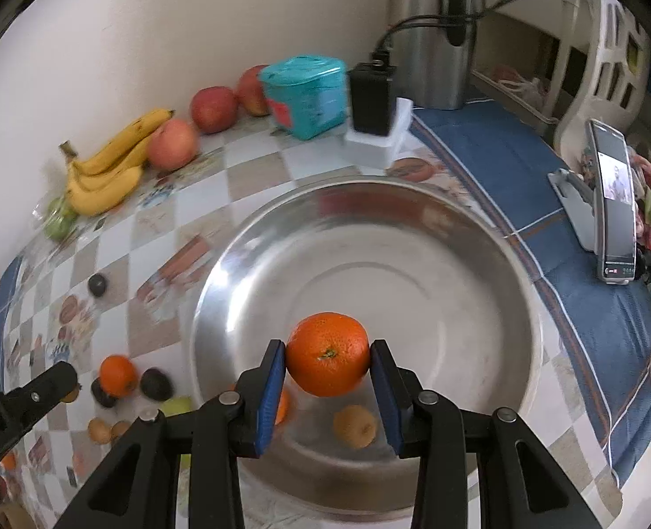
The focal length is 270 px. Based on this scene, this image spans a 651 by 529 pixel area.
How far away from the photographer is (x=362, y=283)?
0.197 m

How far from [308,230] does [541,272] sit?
204 mm

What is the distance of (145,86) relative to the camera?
0.290 m

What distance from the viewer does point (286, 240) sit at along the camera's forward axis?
0.692 ft

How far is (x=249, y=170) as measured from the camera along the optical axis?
276 millimetres

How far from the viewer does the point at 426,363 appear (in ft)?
0.530

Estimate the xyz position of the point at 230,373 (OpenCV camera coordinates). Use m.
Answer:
(-0.065, 0.073, 0.165)

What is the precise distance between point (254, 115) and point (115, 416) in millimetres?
403

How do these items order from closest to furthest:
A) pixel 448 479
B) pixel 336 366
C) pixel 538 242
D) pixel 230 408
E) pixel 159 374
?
pixel 448 479, pixel 230 408, pixel 336 366, pixel 159 374, pixel 538 242

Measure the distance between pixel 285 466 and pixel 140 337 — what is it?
6.64 inches

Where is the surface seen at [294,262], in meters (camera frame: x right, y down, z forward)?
(-0.024, -0.001, 0.209)

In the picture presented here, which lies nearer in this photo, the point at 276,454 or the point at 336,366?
the point at 336,366

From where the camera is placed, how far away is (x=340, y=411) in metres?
0.141

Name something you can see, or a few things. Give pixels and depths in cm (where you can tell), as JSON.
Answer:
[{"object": "steel bowl", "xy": [480, 262], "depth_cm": 17.5}, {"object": "stand", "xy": [574, 208]}, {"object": "small brown fruit", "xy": [354, 426], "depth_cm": 13.0}, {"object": "kettle", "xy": [427, 41]}, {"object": "black plug", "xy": [372, 98], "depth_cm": 20.1}]

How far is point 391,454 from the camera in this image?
13.4 centimetres

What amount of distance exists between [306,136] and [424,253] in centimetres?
19.0

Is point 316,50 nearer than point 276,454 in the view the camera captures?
No

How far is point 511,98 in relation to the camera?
1.075ft
